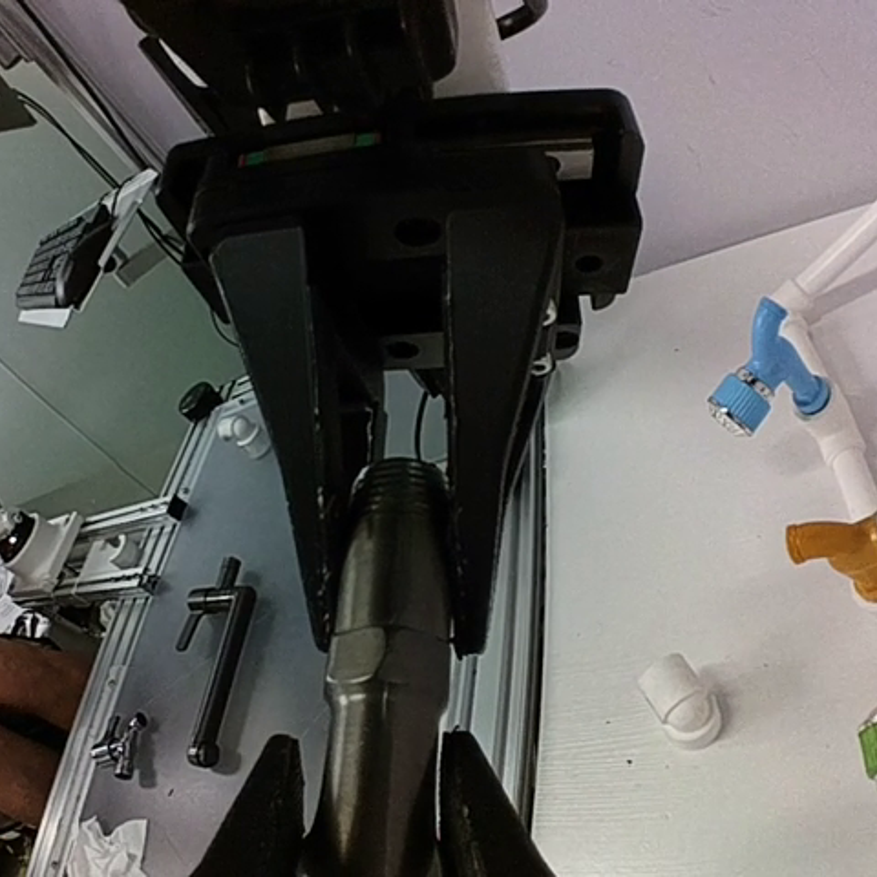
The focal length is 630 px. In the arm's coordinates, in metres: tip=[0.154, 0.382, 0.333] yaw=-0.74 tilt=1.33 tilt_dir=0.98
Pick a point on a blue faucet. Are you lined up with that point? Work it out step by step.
Blue faucet: pixel (739, 402)
Going straight down, the gripper lands at: (387, 754)
Gap right in the picture ≈ 0.134 m
Gap up in the picture ≈ 0.237 m
Picture right, in the arm's axes = (cos(yaw), sin(yaw)) = (cos(-0.74), sin(-0.74)) = (0.738, -0.674)
Picture up, in the arm's axes = (-sin(yaw), cos(yaw)) = (0.674, 0.738)
Move = gap right × picture right + gap up × picture up = 0.134 × (0.738, -0.674) + 0.237 × (0.674, 0.738) = (0.259, 0.085) m
New position = tip + move = (0.154, 0.382) + (0.259, 0.085) = (0.413, 0.467) m
Length of the move = √(0.259² + 0.085²) = 0.273 m
Lined up (within 0.02 m)? 0.273 ≥ 0.02, so no
